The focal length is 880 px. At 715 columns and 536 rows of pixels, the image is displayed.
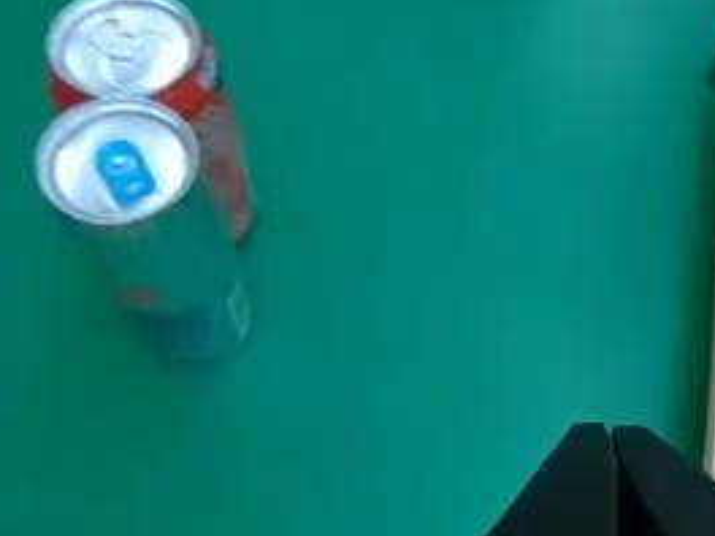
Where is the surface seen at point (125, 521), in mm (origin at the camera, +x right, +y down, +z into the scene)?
(-97, 109, 392)

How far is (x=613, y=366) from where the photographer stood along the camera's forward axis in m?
0.417

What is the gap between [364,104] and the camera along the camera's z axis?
0.496 meters

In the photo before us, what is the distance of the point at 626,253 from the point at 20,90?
330 millimetres

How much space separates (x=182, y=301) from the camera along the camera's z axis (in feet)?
1.201

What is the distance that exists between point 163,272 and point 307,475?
117 mm

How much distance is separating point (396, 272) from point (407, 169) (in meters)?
0.062

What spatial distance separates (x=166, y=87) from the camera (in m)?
0.350

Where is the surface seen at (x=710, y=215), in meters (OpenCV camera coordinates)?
(0.193, -0.030, 0.456)

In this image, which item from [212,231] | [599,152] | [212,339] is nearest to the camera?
[212,231]

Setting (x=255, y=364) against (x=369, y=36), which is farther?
(x=369, y=36)

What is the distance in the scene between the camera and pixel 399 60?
509 mm

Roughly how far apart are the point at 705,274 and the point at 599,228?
6.1cm

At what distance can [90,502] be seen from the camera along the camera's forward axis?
39.7cm

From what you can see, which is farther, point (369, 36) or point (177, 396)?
point (369, 36)

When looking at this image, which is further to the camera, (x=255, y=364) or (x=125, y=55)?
(x=255, y=364)

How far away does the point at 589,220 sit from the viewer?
1.499 feet

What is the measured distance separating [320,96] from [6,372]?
21.0cm

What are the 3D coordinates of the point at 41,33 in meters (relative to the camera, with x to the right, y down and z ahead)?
(-0.167, -0.126, 0.520)

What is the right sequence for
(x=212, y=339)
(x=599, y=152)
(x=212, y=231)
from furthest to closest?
(x=599, y=152)
(x=212, y=339)
(x=212, y=231)

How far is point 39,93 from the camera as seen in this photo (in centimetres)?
50.1

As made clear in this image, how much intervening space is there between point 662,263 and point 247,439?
0.226 meters

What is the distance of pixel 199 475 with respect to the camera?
15.78 inches
